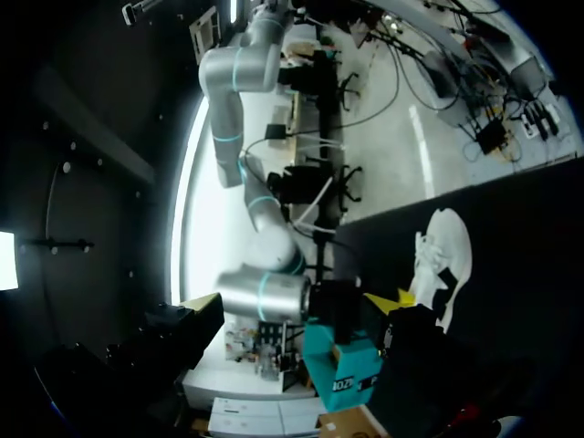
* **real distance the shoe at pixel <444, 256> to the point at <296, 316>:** 0.9 ft
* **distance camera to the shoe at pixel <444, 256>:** 0.9 ft
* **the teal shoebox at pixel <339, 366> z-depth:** 1.3 ft
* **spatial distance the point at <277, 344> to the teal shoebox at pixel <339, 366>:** 9.0 ft
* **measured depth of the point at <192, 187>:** 10.1 ft
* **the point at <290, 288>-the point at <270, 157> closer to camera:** the point at <290, 288>
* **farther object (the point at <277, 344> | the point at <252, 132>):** the point at <252, 132>
